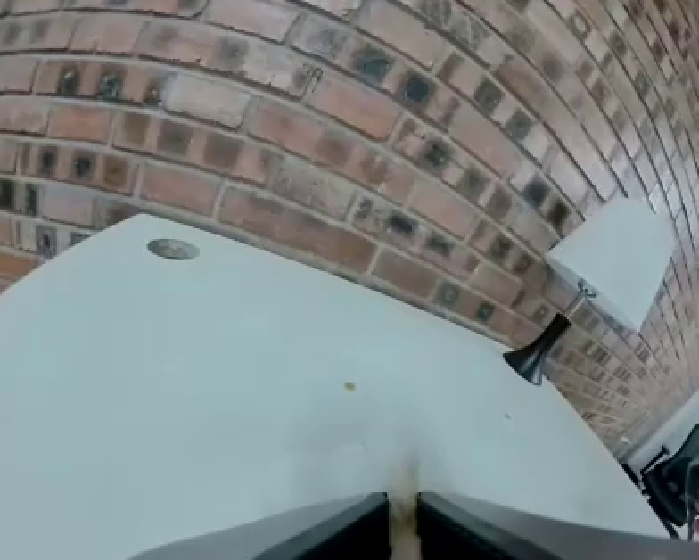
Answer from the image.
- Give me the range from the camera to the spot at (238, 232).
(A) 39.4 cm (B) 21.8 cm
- A
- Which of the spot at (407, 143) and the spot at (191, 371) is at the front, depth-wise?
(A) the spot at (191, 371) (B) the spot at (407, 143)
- A
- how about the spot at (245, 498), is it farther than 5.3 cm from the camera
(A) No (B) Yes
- B
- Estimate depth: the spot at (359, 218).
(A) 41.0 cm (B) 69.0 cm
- A
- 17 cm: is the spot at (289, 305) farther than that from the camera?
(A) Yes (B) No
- A
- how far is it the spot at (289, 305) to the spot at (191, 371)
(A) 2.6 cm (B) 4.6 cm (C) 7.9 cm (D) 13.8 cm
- D
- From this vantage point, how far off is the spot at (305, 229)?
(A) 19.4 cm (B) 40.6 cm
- B
